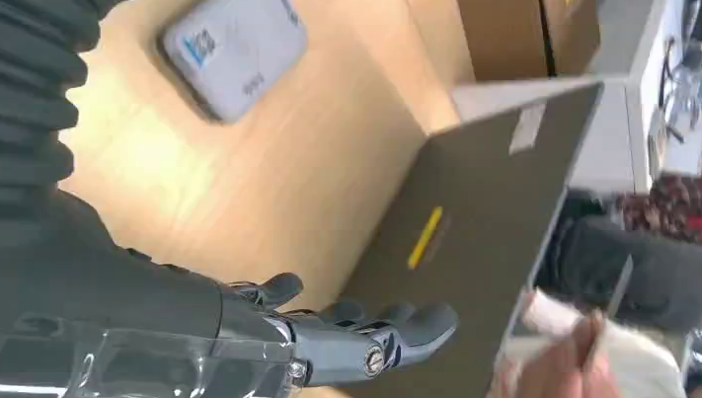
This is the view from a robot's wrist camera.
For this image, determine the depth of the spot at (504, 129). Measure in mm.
About 463 millimeters
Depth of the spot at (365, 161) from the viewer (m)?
About 0.519 meters
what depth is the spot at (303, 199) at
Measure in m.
About 0.453 meters
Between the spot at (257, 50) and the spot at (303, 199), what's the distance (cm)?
About 15.9 centimeters
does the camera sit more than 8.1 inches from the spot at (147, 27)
Yes
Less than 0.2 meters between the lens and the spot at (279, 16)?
No
